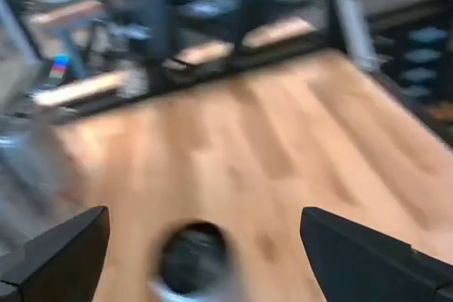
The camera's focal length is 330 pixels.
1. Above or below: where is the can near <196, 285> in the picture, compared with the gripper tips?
below
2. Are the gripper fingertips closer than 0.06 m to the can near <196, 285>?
no
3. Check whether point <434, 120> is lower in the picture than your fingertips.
no
